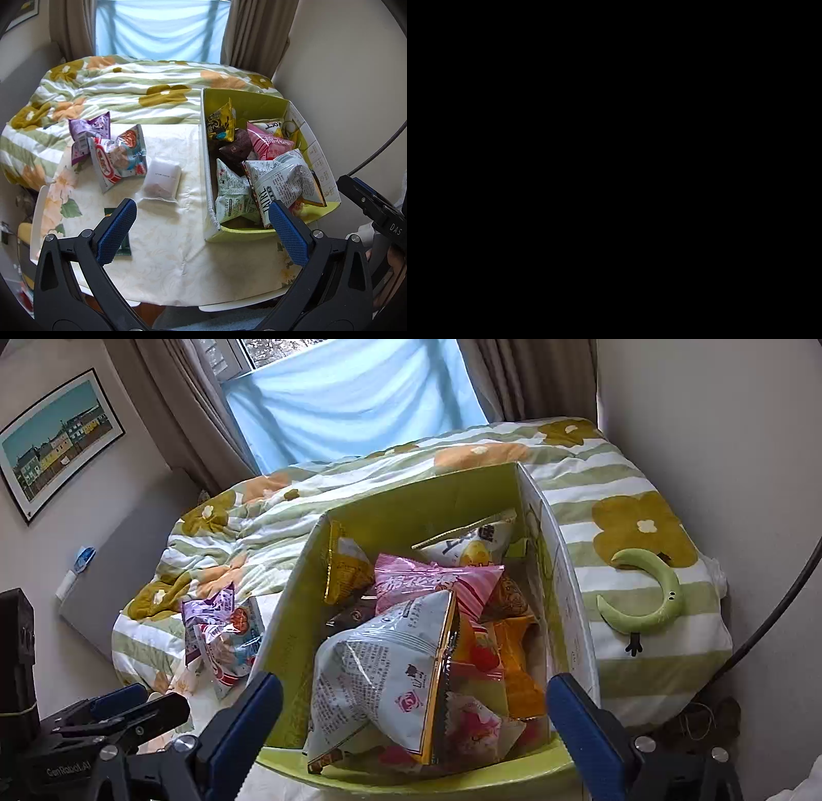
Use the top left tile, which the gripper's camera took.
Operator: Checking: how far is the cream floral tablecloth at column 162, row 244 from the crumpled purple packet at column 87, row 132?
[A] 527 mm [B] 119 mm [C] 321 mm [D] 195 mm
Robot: C
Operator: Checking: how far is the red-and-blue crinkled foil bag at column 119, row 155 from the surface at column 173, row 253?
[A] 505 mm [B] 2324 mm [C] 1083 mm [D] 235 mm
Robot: D
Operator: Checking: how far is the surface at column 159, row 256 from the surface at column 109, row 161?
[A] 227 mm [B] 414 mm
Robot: A
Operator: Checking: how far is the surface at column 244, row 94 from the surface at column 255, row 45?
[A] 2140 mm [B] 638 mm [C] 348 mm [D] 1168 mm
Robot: D
